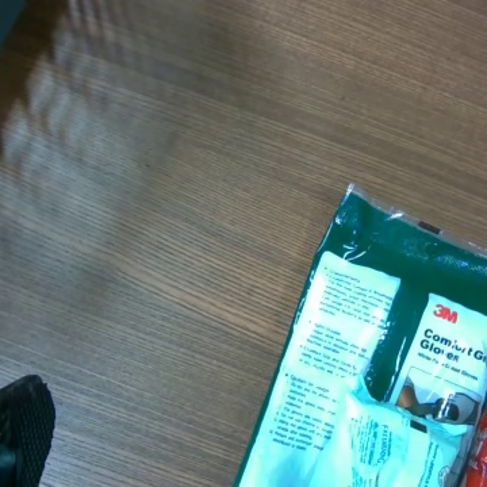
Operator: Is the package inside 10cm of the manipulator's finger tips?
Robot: No
